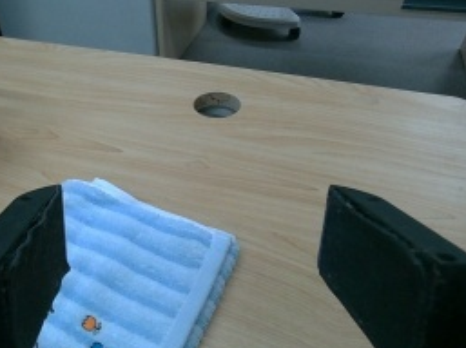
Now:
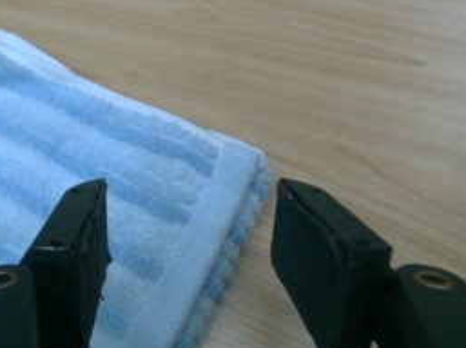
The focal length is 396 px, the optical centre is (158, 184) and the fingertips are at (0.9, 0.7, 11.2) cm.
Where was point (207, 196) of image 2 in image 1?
[208, 255]
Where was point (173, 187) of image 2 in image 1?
[192, 252]
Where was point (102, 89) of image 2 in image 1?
[153, 208]
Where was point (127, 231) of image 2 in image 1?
[172, 274]
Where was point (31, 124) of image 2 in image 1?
[121, 225]
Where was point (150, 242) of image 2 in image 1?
[183, 278]
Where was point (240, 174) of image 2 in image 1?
[223, 246]
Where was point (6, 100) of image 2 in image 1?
[106, 214]
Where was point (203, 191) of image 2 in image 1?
[206, 253]
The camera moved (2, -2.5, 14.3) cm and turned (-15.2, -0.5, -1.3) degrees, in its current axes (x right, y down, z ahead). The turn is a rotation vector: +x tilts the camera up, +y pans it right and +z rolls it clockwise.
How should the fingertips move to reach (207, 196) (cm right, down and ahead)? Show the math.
Same point in image 1: (208, 255)
Lens distortion: small
Without the rotation = (208, 255) rotated by (15.2, 0.5, 1.3) degrees = (210, 150)
Shift in y = 150 − 196 = -46 px
Pixels from centre = 150 − 184 = -34 px
Depth = (focal length × move down − pixels from centre × move ahead) ÷ shift = (396 × (-2.5) − (-34) × 14.3) ÷ (-46) = (-990 − (-486.2)) ÷ (-46) = -503.8 ÷ (-46) = 11.0 cm
Right of the camera = (x − centre x) × depth ÷ focal length = (207 − 158) × 11.0 ÷ 396 = 1.4 cm
Down from the camera = (y − centre y) × depth ÷ focal length = (196 − 184) × 11.0 ÷ 396 = 0.3 cm
From the fingertips = (right, down, depth) − fingertips = (1.4, 0.3, 11.0) − (0.9, 0.7, 11.2) = (0.5, -0.4, -0.2) cm
Is that point where the fingertips would close? yes
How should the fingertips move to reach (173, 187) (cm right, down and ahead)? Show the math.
Same point in image 1: (192, 252)
Lens distortion: small
Without the rotation = (192, 252) rotated by (15.2, 0.5, 1.3) degrees = (195, 147)
Shift in y = 147 − 187 = -40 px
Pixels from centre = 147 − 184 = -37 px
Depth = (focal length × move down − pixels from centre × move ahead) ÷ shift = (396 × (-2.5) − (-37) × 14.3) ÷ (-40) = (-990 − (-529.1)) ÷ (-40) = -460.9 ÷ (-40) = 11.5 cm
Right of the camera = (x − centre x) × depth ÷ focal length = (173 − 158) × 11.5 ÷ 396 = 0.4 cm
Down from the camera = (y − centre y) × depth ÷ focal length = (187 − 184) × 11.5 ÷ 396 = 0.1 cm
From the fingertips = (right, down, depth) − fingertips = (0.4, 0.1, 11.5) − (0.9, 0.7, 11.2) = (-0.5, -0.6, 0.3) cm
Is that point where the fingertips would close? yes
